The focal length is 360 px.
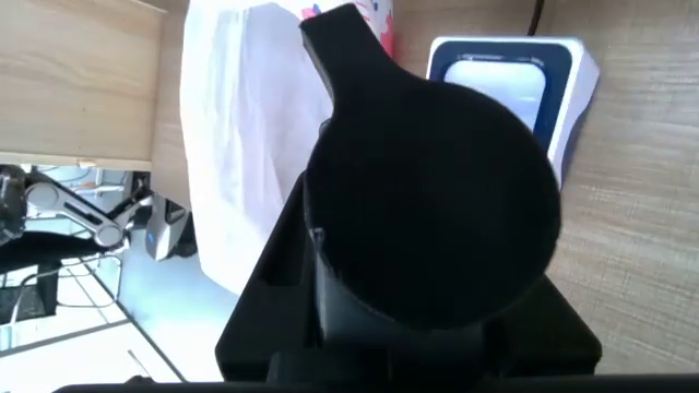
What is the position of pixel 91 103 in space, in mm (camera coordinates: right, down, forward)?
(-448, -160, 615)

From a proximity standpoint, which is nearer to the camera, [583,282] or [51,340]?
[583,282]

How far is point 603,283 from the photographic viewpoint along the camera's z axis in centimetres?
23.6

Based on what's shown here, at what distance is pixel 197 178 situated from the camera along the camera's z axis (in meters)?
0.376

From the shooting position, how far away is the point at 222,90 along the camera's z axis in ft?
1.262

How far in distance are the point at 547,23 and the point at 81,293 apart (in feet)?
11.366

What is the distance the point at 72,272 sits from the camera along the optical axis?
281.8 cm

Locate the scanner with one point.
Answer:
(514, 75)

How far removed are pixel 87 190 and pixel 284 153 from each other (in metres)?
2.529

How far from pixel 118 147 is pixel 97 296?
280.2 centimetres

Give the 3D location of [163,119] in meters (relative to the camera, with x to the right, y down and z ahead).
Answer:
(-0.351, -0.143, 0.673)

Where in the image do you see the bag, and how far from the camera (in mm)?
(246,142), 413 mm

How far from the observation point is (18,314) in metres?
2.272

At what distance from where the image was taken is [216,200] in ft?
1.256

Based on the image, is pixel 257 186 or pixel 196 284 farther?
pixel 196 284

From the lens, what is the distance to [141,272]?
2678mm

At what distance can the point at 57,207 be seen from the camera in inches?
60.33

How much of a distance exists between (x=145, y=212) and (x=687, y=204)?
2211 millimetres

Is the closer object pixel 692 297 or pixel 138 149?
pixel 692 297
